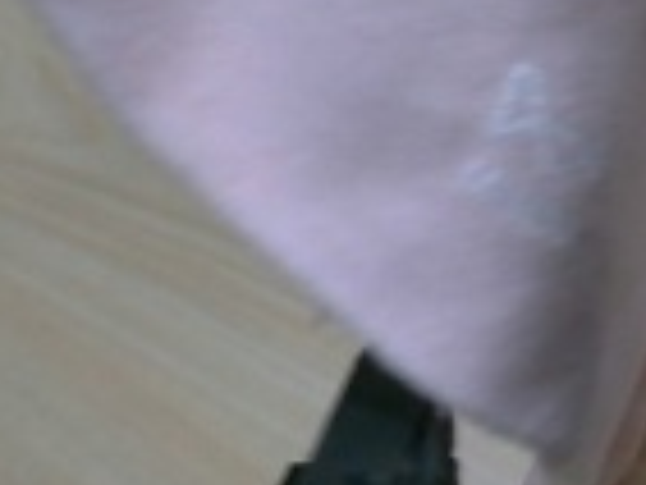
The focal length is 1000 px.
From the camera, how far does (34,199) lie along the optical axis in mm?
299

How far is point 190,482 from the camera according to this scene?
0.20 m

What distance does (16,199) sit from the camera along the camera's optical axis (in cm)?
30.2

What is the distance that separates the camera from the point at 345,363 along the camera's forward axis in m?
0.21

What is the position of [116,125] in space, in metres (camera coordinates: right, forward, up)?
(-0.057, 0.312, 0.033)

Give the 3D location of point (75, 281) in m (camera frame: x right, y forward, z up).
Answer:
(-0.059, 0.265, -0.011)

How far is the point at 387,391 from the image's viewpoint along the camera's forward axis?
0.295 ft

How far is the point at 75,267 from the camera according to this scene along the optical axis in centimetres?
26.9

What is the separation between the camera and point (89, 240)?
0.905ft

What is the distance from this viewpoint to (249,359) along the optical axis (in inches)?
8.77

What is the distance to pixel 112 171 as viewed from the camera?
11.66 inches
